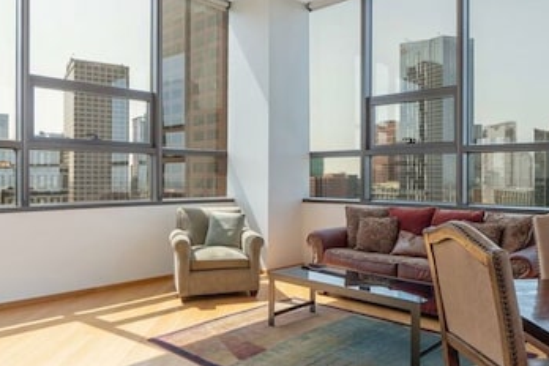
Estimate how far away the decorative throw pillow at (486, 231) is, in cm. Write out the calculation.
Opposite edges: (469, 223), (499, 245)
Real span ≈ 30.8 cm
Span in pixels = √((499 - 469)² + (245 - 223)²) = 37 px
Focal length ≈ 460 px
Depth = focal length × real span / span in pixels = 460 × 30.8 / 37 = 382.9 cm
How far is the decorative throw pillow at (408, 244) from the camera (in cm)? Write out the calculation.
Opposite edges: (390, 252), (427, 252)
Real span ≈ 33.7 cm
Span in pixels = 427 - 390 = 37 px
Depth = focal length × real span / span in pixels = 460 × 33.7 / 37 = 419.0 cm
